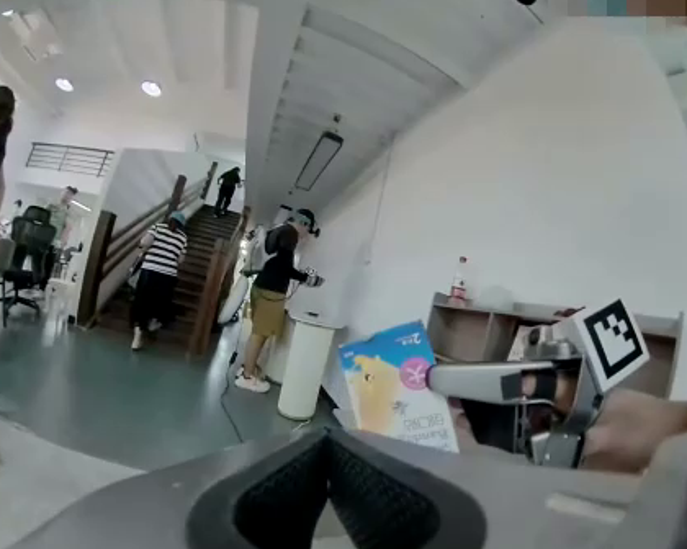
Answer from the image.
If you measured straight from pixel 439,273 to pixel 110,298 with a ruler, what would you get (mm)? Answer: About 3787 mm.
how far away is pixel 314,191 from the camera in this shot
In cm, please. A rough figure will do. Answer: About 385 cm.
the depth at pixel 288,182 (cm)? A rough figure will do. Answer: About 373 cm.
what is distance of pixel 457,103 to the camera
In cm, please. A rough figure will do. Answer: About 157 cm.
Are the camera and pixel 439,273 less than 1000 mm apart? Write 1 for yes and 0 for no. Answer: 0
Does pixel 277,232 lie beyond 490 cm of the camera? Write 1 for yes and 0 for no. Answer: 0
